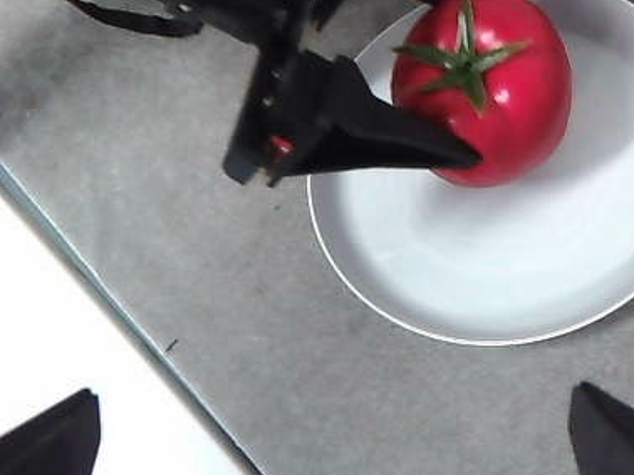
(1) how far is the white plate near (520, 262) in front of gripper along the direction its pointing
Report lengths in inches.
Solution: 8.3 in
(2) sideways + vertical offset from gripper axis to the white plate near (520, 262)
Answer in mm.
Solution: 84 mm to the right, 67 mm down
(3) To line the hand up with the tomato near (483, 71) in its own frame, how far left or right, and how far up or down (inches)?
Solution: 2.3 in to the right, 0.8 in up
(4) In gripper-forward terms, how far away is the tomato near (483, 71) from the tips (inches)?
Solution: 7.9 in
